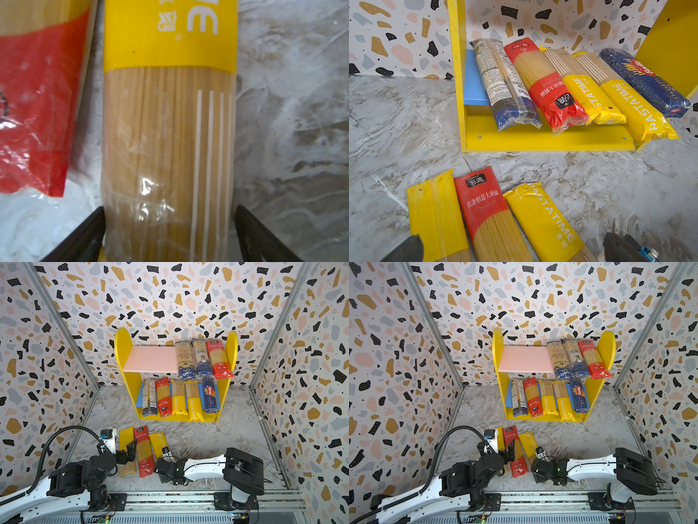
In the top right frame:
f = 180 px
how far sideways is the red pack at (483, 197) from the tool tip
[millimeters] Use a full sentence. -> The left-right offset of the red pack at (483, 197) with respect to the end effector is 55 millimeters to the left.
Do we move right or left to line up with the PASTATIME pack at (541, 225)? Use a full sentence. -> Compared with the jaws, the PASTATIME pack at (541, 225) is off to the right.
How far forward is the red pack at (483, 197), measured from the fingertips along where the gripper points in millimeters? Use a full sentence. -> The approach depth from the fingertips to the red pack at (483, 197) is about 198 millimeters.
